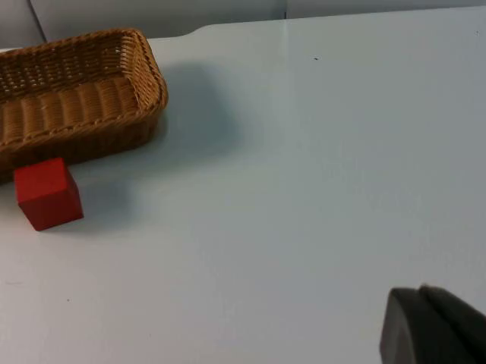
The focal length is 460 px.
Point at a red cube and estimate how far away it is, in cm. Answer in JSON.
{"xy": [48, 193], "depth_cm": 45.8}
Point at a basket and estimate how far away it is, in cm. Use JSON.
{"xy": [83, 98], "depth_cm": 63.3}
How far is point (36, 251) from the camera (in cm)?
47.4
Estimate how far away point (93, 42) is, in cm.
62.7
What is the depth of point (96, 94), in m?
0.64
